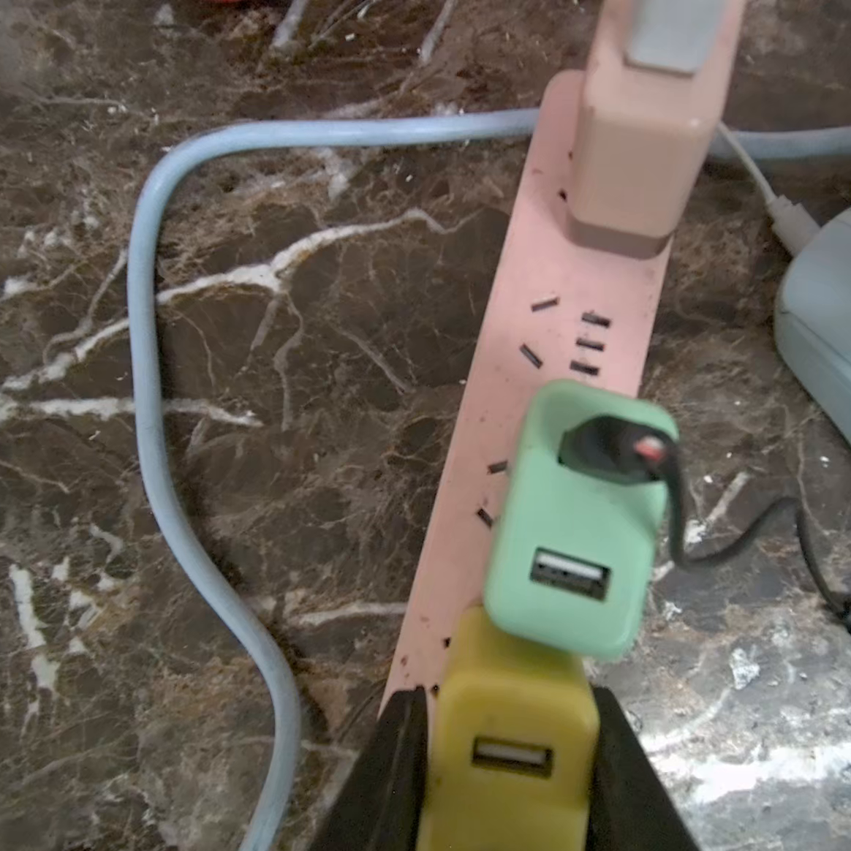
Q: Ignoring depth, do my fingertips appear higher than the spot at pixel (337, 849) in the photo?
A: yes
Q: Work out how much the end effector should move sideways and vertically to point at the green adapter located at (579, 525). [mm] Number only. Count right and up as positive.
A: 13, 41
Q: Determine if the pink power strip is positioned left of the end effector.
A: no
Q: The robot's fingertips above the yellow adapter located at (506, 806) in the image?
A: yes
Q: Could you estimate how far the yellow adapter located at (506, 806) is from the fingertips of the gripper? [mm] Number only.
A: 22
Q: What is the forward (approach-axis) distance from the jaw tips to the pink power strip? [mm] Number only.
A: 68
